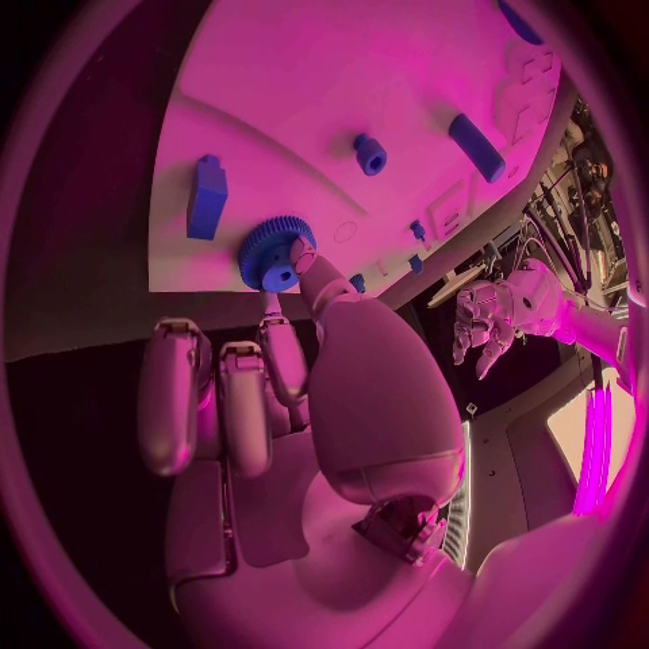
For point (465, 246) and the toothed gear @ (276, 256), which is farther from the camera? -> Point (465, 246)
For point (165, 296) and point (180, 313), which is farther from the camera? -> Point (180, 313)
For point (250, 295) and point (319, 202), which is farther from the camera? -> Point (250, 295)
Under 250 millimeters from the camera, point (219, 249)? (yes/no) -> Yes
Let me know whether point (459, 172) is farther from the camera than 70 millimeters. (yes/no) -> Yes
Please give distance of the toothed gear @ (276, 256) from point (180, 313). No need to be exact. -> About 105 millimeters
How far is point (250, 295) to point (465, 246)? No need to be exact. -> About 518 millimeters
